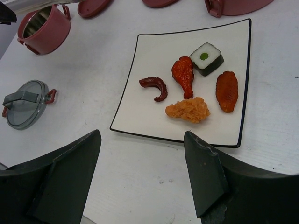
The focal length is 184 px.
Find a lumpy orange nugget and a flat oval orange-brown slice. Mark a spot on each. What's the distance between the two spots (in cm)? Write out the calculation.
Lumpy orange nugget: at (189, 110), depth ~ 26.0 cm
Flat oval orange-brown slice: at (227, 91), depth ~ 26.6 cm
Gap in the image plane ~ 6.3 cm
Depth gap = 26.6 - 26.0 = 0.6 cm
Straight-line distance = sqrt(gap in the image plane**2 + depth gap**2) = sqrt(6.3**2 + 0.6**2) = 6.3 cm
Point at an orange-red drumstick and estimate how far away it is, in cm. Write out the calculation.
Location: (183, 75)
Edge pixels: (173, 78), (193, 77)
Span in the image = sqrt((193 - 173)**2 + (78 - 77)**2) = 20 px
Physical span ~ 3.4 cm
Distance from the camera = focal length * physical span / span in the image = 184 * 3.4 / 20 = 31.3 cm
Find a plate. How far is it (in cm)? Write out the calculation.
Location: (140, 121)
Edge pixels: (130, 69), (247, 84)
Span in the image = sqrt((247 - 130)**2 + (84 - 69)**2) = 118 px
Physical span ~ 22.0 cm
Distance from the camera = focal length * physical span / span in the image = 184 * 22.0 / 118 = 34.3 cm
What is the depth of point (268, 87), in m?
0.27
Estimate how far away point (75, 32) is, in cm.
54.4
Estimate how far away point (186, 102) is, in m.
0.27
